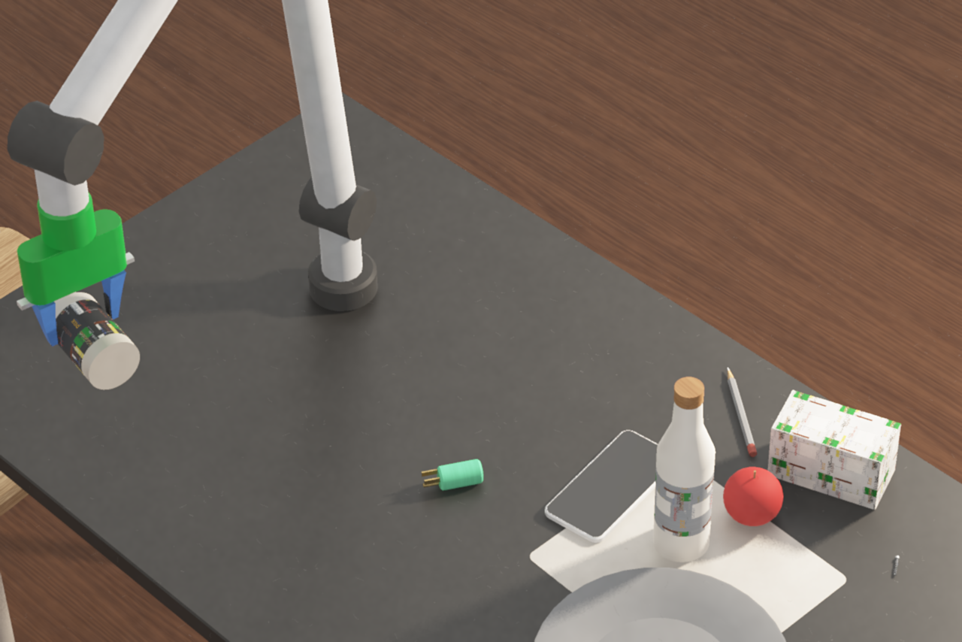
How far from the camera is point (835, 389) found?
4261mm

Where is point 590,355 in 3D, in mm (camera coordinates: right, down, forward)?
(125, 39, 3080)

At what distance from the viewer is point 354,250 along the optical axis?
3.101 m

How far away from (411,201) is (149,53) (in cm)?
175.8

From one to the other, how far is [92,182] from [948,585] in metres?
2.239

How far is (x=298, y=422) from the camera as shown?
300.8 cm

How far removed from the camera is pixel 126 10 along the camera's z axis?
2.543 metres

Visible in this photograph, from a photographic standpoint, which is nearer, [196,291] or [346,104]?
[196,291]

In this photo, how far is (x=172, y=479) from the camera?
116.07 inches

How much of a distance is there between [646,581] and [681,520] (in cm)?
7.3

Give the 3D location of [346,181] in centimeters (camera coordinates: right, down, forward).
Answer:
(-15.1, -15.7, 302.3)

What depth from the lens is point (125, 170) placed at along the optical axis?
468.3 centimetres

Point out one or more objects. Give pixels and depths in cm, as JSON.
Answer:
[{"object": "plug", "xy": [455, 475], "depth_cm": 291.4}, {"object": "box", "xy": [833, 449], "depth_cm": 286.5}]

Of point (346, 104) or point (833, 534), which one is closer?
point (833, 534)

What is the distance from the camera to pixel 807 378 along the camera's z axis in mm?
4281

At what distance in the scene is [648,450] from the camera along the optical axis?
116.39 inches

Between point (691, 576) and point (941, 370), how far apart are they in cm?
157.9

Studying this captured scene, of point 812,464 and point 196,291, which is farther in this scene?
point 196,291
